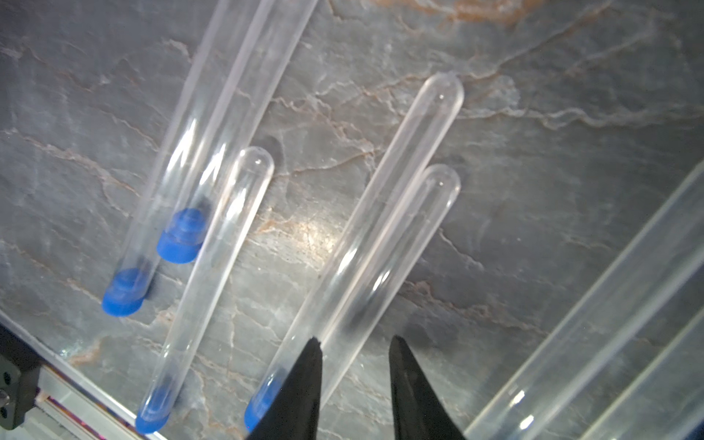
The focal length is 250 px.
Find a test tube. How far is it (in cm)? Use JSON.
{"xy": [253, 167], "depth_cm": 10.1}
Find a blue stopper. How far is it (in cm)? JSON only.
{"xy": [179, 245], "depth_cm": 10.4}
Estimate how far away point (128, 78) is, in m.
0.106
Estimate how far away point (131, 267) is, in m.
0.122
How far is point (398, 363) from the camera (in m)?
0.082
